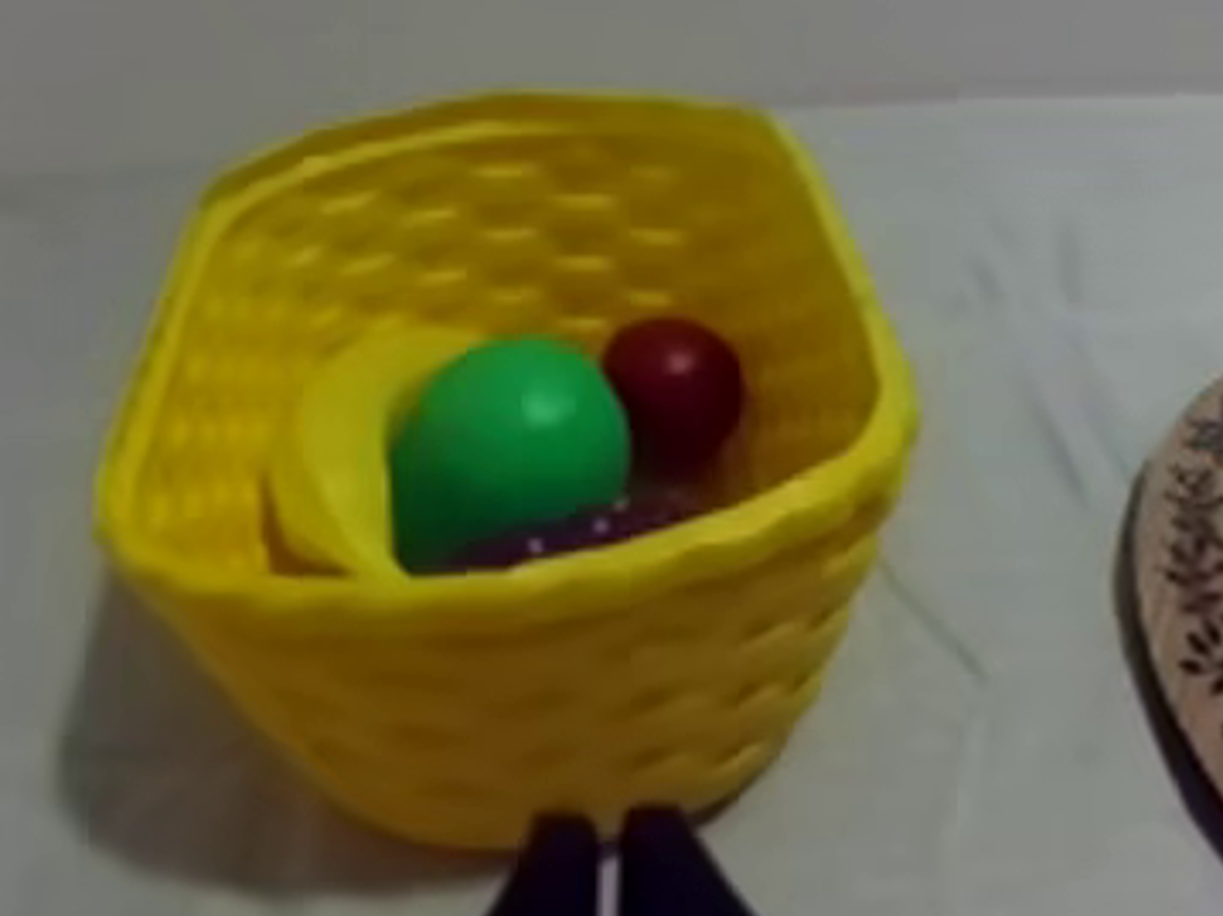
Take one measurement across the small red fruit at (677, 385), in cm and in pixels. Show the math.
Real span ≈ 5.2 cm
Edge pixels: (659, 319), (704, 480)
Span in the image = √((704 - 659)² + (480 - 319)²) = 167 px
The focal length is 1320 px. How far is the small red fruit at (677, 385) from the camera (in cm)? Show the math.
Depth = focal length · real span / span in the image = 1320 · 5.2 / 167 = 41.1 cm
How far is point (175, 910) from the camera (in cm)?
31.0
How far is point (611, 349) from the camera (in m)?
0.412
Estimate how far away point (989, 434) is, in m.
0.427
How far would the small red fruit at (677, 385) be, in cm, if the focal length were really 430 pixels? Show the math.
Depth = focal length · real span / span in the image = 430 · 5.2 / 167 = 13.4 cm
